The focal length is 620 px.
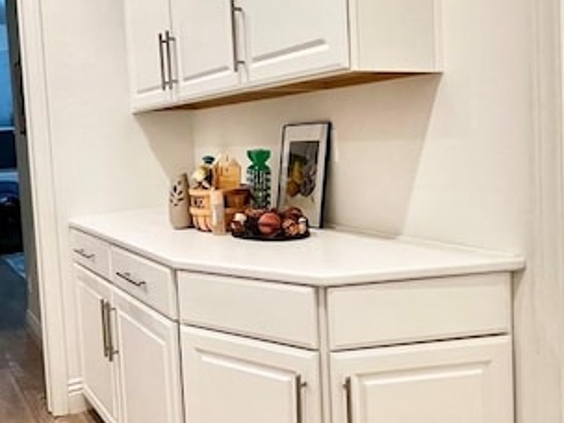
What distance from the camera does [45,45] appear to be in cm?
273

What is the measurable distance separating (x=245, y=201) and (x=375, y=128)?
23.9 inches

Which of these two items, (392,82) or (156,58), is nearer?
(392,82)

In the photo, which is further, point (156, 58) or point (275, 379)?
point (156, 58)

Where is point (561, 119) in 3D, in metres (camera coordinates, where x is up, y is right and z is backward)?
(0.21, 0.62, -1.39)

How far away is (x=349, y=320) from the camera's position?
1.47 meters

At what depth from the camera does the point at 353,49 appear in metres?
1.55

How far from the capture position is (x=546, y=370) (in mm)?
1508

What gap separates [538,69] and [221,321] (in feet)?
3.27

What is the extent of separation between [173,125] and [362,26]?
1.69 meters

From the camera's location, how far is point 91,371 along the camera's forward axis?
2.73 metres

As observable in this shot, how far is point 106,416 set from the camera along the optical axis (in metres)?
2.51

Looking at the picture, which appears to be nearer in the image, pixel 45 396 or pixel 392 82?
pixel 392 82

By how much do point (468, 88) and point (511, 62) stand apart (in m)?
0.14

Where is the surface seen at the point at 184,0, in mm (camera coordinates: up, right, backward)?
(791, -367, -2281)

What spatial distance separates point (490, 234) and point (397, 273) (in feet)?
0.98

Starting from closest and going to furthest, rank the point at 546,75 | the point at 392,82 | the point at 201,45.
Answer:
the point at 546,75 → the point at 392,82 → the point at 201,45

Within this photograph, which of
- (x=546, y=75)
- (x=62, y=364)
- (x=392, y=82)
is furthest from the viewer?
(x=62, y=364)

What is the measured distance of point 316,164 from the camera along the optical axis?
2181 millimetres

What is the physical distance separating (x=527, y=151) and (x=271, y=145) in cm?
121

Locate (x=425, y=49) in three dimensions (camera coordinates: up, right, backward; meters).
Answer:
(0.44, 0.38, -1.65)

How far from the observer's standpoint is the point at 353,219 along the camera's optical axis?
6.86 feet

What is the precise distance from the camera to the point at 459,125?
1655 mm
